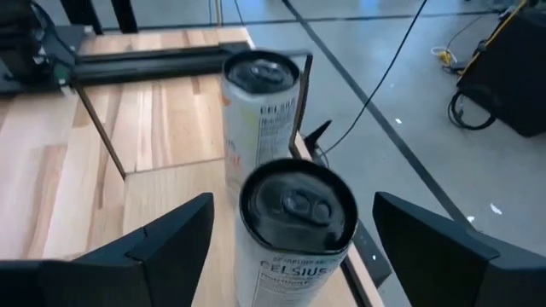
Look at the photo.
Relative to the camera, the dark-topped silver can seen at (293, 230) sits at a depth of four inches.
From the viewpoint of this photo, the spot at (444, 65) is ninety-one inches away.
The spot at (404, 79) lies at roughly eighty-four inches from the camera.
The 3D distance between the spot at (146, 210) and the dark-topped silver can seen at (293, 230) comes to nine inches.
